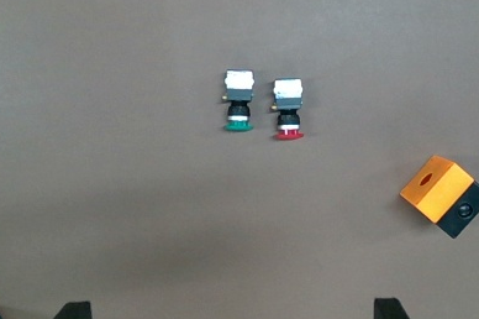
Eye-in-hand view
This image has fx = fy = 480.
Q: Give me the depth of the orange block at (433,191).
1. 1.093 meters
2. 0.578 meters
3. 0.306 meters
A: 2.
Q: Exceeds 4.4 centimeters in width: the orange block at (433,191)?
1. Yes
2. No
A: 1.
